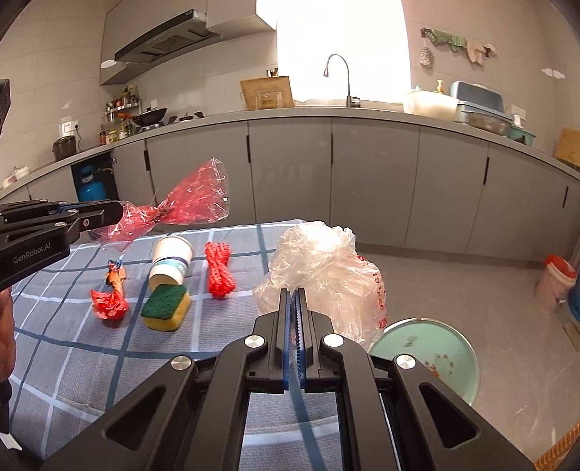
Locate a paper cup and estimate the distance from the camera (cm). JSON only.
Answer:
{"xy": [171, 258], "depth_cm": 32.3}

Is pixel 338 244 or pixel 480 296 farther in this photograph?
pixel 480 296

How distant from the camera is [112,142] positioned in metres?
1.362

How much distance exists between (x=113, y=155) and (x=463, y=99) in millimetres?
2569

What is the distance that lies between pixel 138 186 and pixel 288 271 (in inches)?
72.39

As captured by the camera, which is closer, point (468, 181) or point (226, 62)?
point (468, 181)

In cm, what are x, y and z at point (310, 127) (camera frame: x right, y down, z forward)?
(9.7, -51.6, 104.0)

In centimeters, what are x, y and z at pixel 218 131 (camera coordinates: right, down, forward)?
(-39.3, -57.7, 116.3)

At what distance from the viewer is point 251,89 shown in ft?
4.576

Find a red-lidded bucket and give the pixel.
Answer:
(555,281)

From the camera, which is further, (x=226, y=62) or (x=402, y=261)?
(x=226, y=62)

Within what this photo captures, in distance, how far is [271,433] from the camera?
0.151 m

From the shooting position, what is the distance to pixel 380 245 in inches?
48.55

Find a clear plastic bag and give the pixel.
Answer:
(326, 269)

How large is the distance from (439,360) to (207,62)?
7.359 ft

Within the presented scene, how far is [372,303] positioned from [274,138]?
1120 millimetres

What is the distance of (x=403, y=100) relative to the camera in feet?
3.499

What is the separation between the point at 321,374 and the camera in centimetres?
6.5

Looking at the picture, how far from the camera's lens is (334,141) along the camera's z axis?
104.2 cm

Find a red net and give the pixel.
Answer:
[220,273]

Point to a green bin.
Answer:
(425, 357)

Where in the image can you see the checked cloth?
(80, 353)

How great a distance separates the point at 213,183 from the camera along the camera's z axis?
0.164 m
